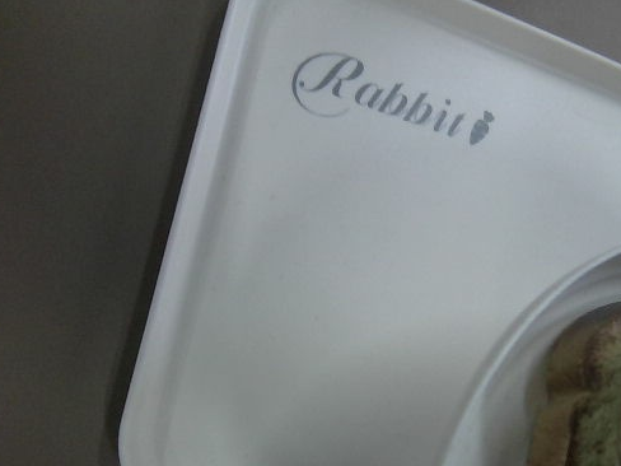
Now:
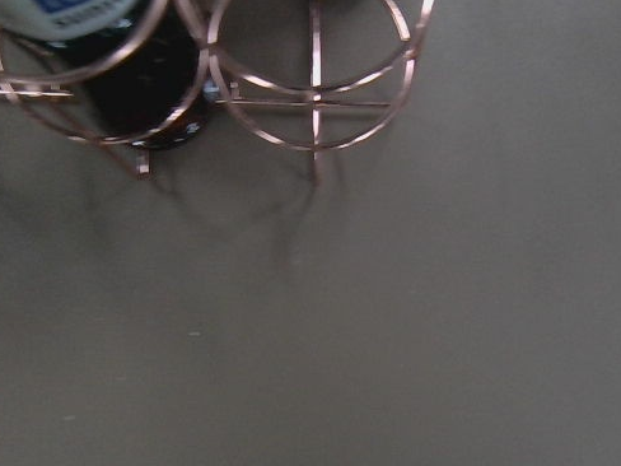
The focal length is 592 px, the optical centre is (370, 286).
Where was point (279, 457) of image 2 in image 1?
out of view
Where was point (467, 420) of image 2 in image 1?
out of view
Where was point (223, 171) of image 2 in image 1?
out of view
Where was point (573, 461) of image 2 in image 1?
out of view
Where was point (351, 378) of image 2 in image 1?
out of view
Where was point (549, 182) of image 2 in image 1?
out of view
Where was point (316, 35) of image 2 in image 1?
out of view
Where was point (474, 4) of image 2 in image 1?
out of view
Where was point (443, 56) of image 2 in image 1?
out of view
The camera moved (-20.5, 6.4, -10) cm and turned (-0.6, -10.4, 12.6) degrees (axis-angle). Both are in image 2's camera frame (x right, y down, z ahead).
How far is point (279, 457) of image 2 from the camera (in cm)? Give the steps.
Same point in image 1: out of view, so can't triangulate
Estimated depth ≈ 28.4 cm
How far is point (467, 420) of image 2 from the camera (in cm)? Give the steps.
Same point in image 1: out of view, so can't triangulate
Estimated depth ≈ 29.6 cm
